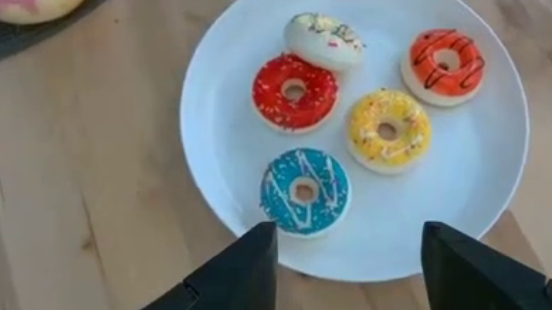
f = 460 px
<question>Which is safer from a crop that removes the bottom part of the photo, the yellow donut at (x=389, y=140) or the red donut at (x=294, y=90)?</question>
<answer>The red donut.</answer>
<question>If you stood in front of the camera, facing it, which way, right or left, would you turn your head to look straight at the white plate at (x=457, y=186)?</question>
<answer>Left.</answer>
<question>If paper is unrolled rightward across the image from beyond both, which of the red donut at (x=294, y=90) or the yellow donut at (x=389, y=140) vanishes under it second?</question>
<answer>The yellow donut.</answer>
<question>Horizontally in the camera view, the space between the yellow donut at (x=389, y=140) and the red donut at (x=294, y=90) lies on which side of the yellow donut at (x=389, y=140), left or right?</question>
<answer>Left.</answer>
